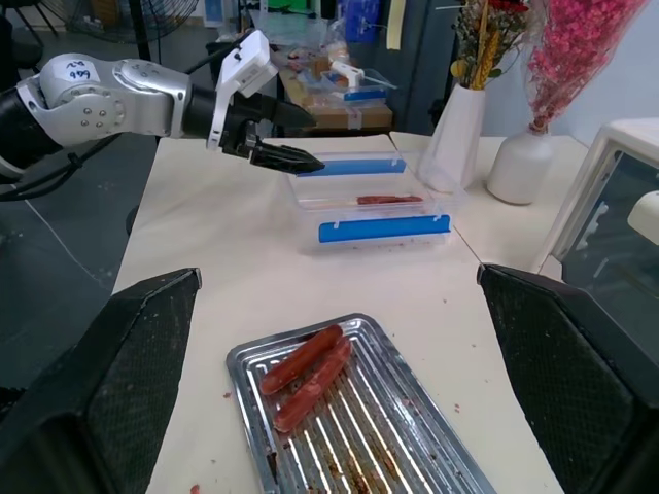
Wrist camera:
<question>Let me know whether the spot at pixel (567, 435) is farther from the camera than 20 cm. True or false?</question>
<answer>false</answer>
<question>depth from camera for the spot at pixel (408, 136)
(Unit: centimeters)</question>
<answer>I'd say 77 cm.</answer>
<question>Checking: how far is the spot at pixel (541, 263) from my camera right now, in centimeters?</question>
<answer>Roughly 40 cm.</answer>
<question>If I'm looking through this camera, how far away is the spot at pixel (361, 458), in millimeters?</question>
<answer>Approximately 268 mm.</answer>
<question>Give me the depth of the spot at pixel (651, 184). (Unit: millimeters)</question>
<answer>Approximately 317 mm.</answer>
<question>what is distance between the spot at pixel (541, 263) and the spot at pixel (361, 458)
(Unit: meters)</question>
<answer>Just about 0.26 m.</answer>
